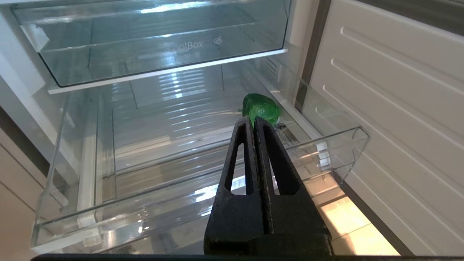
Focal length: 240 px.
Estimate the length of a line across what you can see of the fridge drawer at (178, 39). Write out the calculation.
Real size: about 43.5 cm
Edge pixels: (32, 44), (284, 36)
Size in the image = sqrt((284 - 32)^2 + (44 - 36)^2) = 252 px
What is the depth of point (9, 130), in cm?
39.6
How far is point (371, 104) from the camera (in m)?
0.362
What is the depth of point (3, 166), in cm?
43.0
